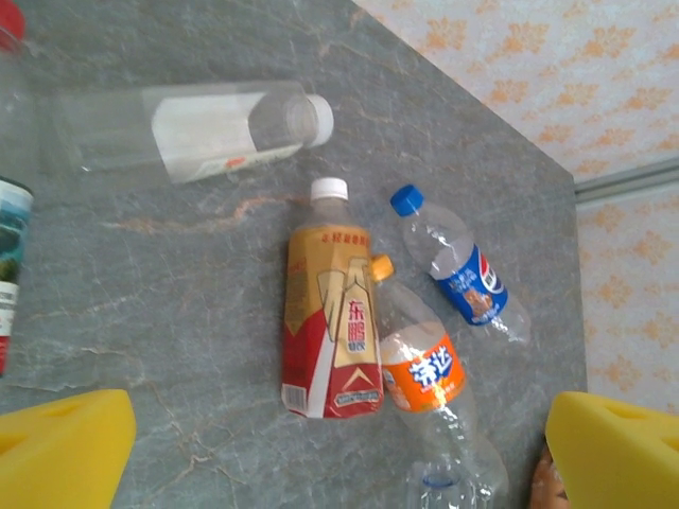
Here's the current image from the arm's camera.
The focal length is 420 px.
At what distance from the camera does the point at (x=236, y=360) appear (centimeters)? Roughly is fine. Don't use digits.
Thirty-one centimetres.
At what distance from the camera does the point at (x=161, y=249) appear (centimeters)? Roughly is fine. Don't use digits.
Twenty-nine centimetres.
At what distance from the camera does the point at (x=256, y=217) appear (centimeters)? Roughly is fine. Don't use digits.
Thirty-four centimetres.
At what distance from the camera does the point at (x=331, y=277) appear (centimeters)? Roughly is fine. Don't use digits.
Thirty centimetres.
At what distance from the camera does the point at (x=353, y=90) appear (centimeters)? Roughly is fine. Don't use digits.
Forty-three centimetres.
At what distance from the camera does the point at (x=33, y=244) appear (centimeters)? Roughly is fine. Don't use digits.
Twenty-four centimetres.
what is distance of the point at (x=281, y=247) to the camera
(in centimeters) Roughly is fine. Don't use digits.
Thirty-five centimetres.
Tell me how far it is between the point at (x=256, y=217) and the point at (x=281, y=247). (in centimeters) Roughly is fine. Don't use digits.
Three centimetres.
